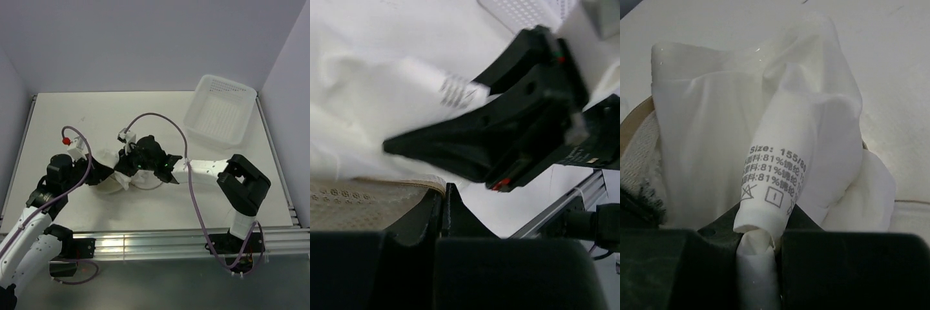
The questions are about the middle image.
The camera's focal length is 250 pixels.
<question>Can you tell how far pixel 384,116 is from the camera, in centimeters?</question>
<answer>~16.0 centimeters</answer>
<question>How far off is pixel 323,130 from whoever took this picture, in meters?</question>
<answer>~0.163 meters</answer>
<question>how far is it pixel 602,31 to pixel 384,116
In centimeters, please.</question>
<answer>~12.6 centimeters</answer>
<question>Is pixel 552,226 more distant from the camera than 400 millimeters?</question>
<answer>yes</answer>
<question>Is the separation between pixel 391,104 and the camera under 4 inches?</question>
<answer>no</answer>
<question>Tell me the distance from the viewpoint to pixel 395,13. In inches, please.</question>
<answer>~13.1 inches</answer>
